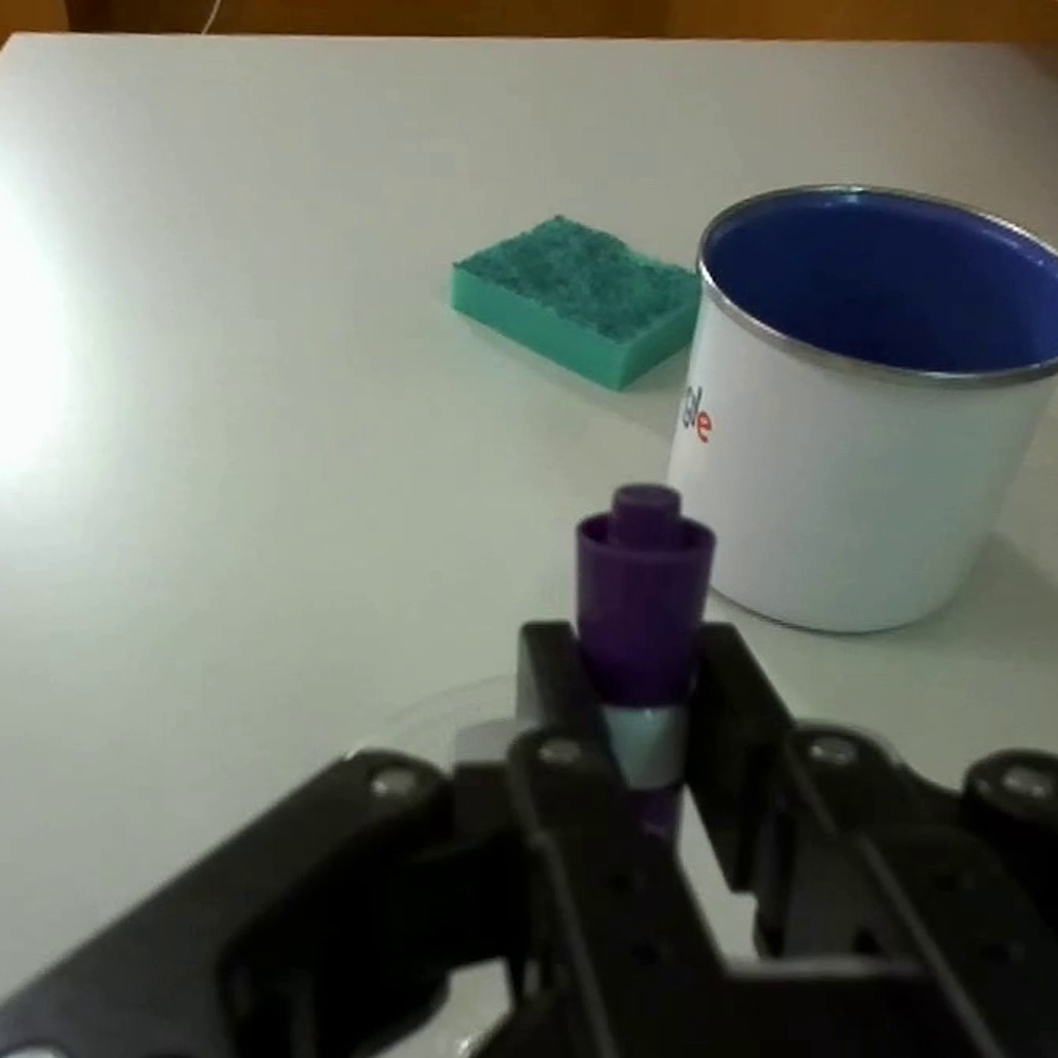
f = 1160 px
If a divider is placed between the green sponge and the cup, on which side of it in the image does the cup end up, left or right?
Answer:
right
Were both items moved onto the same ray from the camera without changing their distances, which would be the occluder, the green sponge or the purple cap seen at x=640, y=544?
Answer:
the purple cap
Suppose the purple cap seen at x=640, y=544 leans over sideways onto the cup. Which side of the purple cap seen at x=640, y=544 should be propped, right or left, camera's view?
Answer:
right
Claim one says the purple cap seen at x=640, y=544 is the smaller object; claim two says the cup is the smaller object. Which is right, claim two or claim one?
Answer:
claim one
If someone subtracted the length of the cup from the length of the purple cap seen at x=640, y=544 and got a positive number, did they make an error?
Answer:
yes
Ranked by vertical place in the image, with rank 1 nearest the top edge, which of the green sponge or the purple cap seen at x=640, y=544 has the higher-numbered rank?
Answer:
the purple cap
